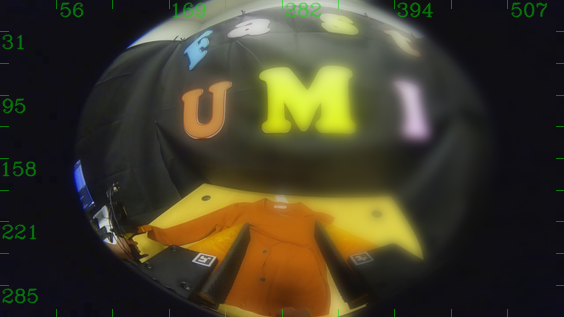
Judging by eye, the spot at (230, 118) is 54.9 centimetres from the camera.
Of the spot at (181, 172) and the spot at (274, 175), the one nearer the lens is the spot at (274, 175).
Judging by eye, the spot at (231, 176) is 69.3 centimetres from the camera.
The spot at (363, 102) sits 43.2 centimetres from the camera.
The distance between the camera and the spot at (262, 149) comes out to 57.4 centimetres.
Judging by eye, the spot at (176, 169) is 72.0 centimetres from the camera.
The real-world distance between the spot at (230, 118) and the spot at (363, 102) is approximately 55.4 centimetres.
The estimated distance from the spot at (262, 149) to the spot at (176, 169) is 62.8 centimetres.
